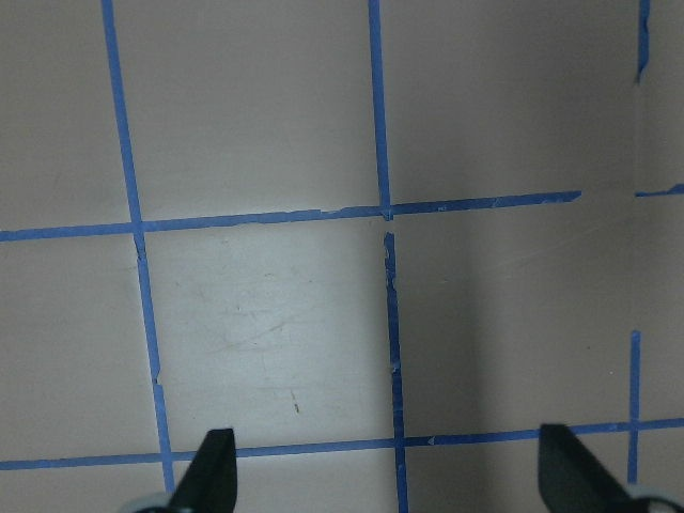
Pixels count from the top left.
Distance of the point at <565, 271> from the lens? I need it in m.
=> 0.48 meters.
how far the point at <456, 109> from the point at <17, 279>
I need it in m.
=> 0.45 meters.
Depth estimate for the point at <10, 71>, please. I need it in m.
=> 0.45 meters.
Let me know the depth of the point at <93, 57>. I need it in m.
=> 0.45 meters.
